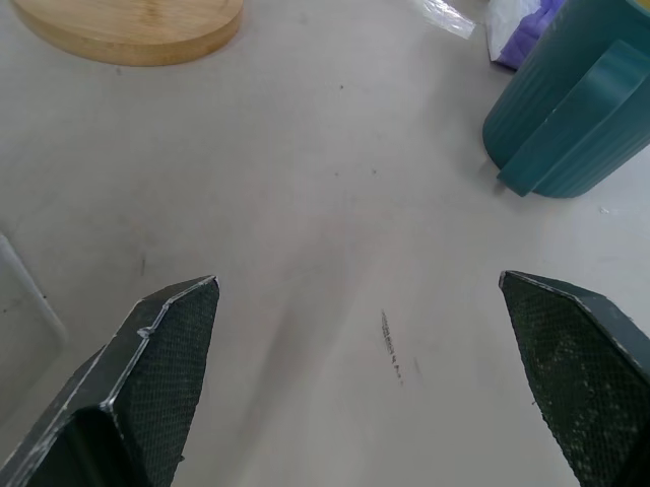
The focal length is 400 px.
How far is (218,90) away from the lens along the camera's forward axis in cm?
21.4

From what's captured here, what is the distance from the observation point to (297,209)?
0.182 m

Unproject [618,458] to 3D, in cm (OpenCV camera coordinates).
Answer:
(4.6, 3.3, 6.1)

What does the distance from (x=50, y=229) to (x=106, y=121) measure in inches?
2.50

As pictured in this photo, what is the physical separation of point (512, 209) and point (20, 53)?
266 millimetres

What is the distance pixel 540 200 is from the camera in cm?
21.8

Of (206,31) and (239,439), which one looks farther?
(206,31)

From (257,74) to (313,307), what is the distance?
144 millimetres

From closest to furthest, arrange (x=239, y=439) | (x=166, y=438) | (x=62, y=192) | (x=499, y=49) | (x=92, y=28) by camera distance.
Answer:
(x=166, y=438) → (x=239, y=439) → (x=62, y=192) → (x=92, y=28) → (x=499, y=49)

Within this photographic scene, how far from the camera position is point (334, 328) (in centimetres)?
15.4

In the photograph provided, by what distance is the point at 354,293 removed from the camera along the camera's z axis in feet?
0.539

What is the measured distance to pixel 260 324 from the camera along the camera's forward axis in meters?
0.150

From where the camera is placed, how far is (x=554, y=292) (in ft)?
0.259

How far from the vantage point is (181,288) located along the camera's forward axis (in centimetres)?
8.5

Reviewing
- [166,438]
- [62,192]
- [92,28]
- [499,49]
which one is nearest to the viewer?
[166,438]

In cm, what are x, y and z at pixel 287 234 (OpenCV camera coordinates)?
(-1.4, -0.4, 17.4)

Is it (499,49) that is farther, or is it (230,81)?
(499,49)

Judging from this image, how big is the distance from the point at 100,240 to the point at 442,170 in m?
0.168

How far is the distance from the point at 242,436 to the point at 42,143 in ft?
0.500

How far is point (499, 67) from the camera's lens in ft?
0.923

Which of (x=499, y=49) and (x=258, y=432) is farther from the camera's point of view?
(x=499, y=49)

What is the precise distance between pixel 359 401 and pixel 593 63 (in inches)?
6.49

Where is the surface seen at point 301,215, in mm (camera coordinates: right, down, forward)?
(-8, -12, 181)
